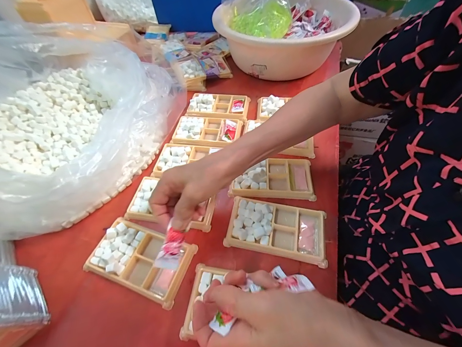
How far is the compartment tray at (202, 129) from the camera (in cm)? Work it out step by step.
Edges: (175, 128), (240, 134)
Actual size ≈ 13.4 cm
Size in pixels = √((240 - 175)² + (134 - 128)²) = 65 px
Focal length ≈ 210 px
Distance = focal length · actual size / size in pixels = 210 · 13.4 / 65 = 43.3 cm
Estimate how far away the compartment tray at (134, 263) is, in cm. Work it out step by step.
Edges: (100, 240), (183, 279)
Actual size ≈ 12.5 cm
Size in pixels = √((183 - 100)² + (279 - 240)²) = 92 px
Distance = focal length · actual size / size in pixels = 210 · 12.5 / 92 = 28.5 cm
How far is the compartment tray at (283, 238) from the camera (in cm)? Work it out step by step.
Edges: (229, 219), (324, 240)
Actual size ≈ 14.0 cm
Size in pixels = √((324 - 229)² + (240 - 219)²) = 97 px
Distance = focal length · actual size / size in pixels = 210 · 14.0 / 97 = 30.3 cm
